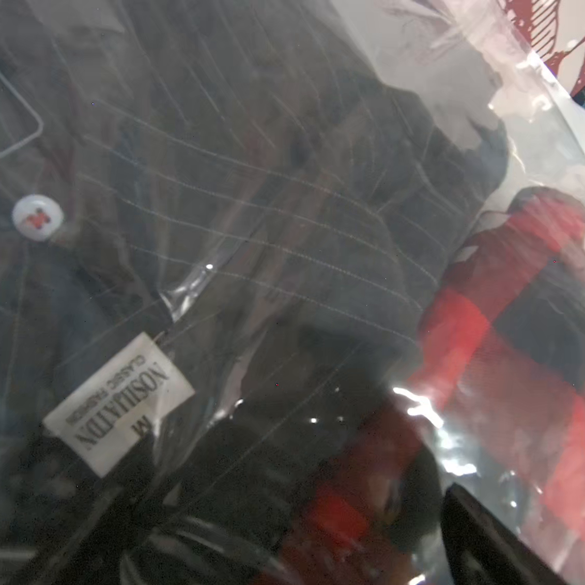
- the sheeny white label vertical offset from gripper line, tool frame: 25 millimetres up
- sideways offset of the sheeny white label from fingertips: 43 millimetres to the left
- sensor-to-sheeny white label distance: 87 millimetres
